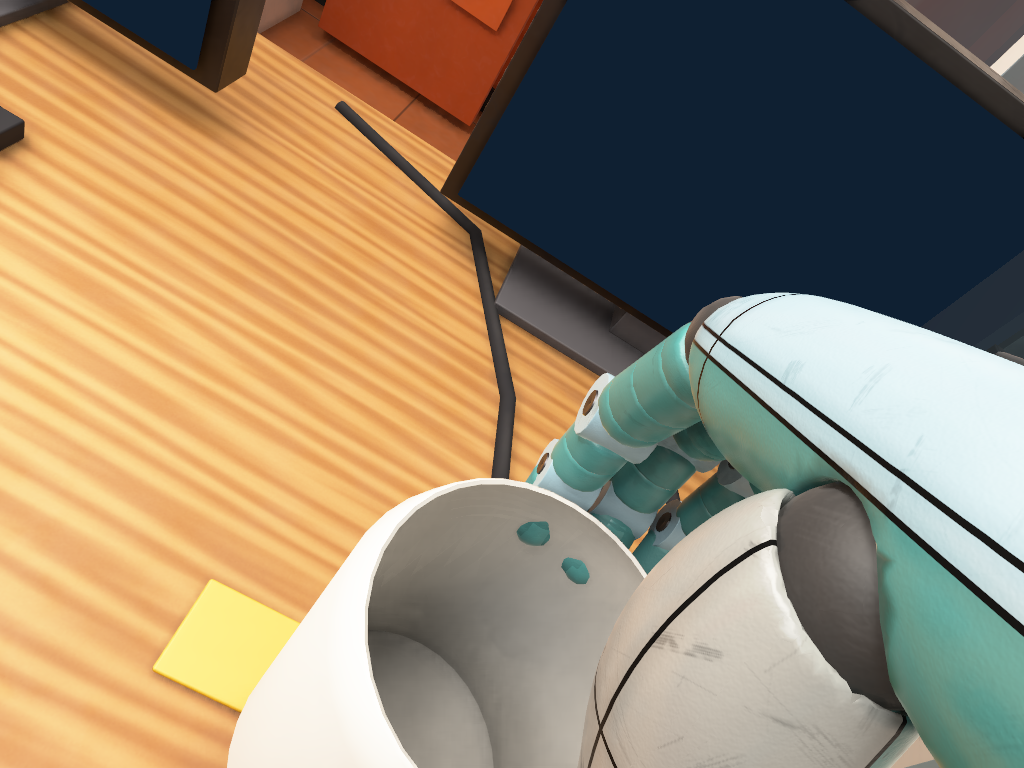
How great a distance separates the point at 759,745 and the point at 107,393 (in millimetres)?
494

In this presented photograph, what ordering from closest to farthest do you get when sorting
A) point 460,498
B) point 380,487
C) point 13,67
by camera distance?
point 460,498
point 380,487
point 13,67

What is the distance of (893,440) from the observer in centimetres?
8.0

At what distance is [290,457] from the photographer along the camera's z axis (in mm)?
515

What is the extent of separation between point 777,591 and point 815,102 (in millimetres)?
582

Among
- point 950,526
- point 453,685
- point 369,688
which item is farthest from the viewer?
point 453,685

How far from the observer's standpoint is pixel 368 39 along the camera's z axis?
2.268 m

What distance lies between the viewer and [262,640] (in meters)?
0.428

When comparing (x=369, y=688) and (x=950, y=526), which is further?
(x=369, y=688)

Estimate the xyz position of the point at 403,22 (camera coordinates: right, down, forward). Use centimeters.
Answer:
(-33.2, -110.5, 220.9)

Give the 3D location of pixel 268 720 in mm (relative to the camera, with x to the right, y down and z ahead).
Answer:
(-64, 89, 190)

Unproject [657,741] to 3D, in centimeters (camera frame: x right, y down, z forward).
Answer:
(1.8, 4.4, 8.8)

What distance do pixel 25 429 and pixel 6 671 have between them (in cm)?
14.4

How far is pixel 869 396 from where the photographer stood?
0.088 m

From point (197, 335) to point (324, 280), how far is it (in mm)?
132

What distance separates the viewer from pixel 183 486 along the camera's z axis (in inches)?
18.28

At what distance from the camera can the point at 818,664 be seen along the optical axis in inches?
3.08

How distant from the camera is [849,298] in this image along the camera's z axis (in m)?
0.667

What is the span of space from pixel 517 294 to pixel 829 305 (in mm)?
631

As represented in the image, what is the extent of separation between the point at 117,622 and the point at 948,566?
0.438 m

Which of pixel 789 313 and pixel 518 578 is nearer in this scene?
pixel 789 313

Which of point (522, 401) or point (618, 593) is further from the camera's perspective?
point (522, 401)

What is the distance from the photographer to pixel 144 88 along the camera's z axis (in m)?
0.669
